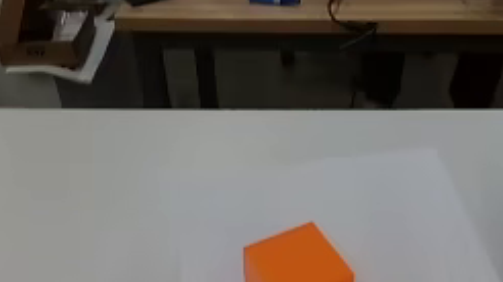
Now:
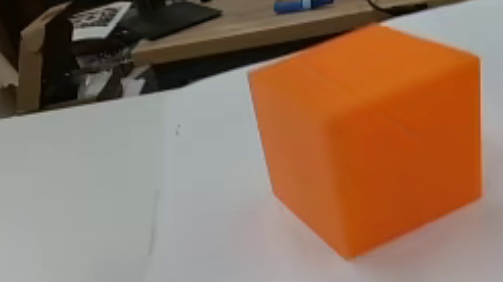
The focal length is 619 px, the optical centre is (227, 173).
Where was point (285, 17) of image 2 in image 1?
[256, 8]
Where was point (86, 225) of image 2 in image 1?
[101, 238]
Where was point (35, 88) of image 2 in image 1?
[16, 24]
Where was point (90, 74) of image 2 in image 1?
[66, 12]
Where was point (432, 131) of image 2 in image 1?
out of view
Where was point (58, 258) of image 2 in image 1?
[82, 263]
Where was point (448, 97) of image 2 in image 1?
out of view
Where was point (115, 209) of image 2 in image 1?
[122, 226]
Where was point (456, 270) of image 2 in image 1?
out of view
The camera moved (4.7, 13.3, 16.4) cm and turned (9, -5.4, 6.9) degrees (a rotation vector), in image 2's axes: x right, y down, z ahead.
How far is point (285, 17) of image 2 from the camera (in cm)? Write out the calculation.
In image 1: (256, 8)
Lens distortion: small
Without the rotation = (256, 8) rotated by (-9, 5.4, -6.9) degrees = (299, 102)
Disparity in y = 102 - 17 = 85 px
Pixels from centre = 102 - 173 = -71 px
Depth = (focal length · move down - pixels from centre · move ahead) / disparity = (619 · 13.3 - (-71) · 16.4) / 85 = (8232.7 - (-1164.4)) / 85 = 9397.1 / 85 = 110.6 cm
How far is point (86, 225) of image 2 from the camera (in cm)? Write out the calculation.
In image 1: (101, 238)
Lens distortion: small
Without the rotation = (101, 238) rotated by (-9, 5.4, -6.9) degrees = (173, 349)
Disparity in y = 349 - 225 = 124 px
Pixels from centre = 349 - 173 = 176 px
Depth = (focal length · move down - pixels from centre · move ahead) / disparity = (619 · 13.3 - 176 · 16.4) / 124 = (8232.7 - 2886.4) / 124 = 5346.3 / 124 = 43.1 cm
